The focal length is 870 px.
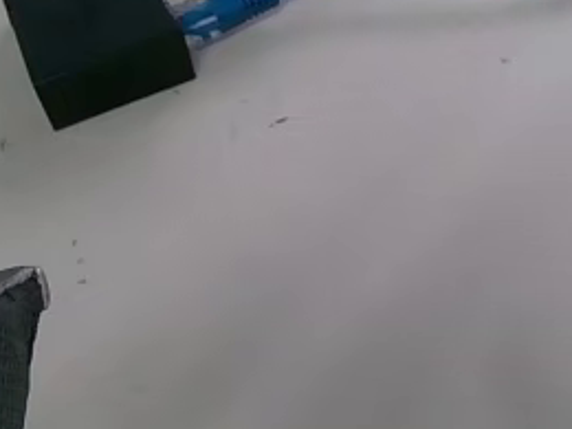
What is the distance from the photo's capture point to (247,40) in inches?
9.73

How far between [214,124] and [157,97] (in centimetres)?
2.1

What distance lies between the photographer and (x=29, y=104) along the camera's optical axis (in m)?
0.24

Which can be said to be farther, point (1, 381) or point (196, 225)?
point (196, 225)

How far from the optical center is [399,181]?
20.8 cm

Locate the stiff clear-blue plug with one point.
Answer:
[229, 5]

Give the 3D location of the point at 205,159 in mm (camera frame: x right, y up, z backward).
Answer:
(-21, 14, -224)

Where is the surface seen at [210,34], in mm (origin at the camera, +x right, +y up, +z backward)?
(-22, 51, -249)

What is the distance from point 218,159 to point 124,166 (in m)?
0.03

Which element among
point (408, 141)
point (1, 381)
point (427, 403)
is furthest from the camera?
point (408, 141)

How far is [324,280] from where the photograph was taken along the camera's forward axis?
19.3cm

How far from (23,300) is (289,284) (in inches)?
4.06

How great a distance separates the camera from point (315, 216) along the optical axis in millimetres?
206

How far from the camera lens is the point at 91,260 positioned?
0.680ft

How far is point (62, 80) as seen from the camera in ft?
0.76

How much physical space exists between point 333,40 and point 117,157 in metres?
0.07

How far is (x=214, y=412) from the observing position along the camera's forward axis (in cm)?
17.4

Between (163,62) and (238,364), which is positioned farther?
(163,62)
